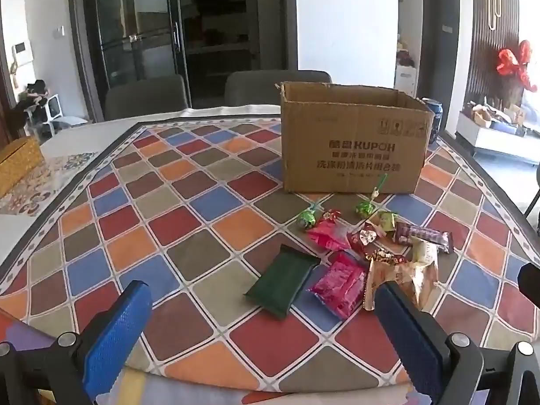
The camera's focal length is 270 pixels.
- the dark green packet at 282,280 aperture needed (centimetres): 5
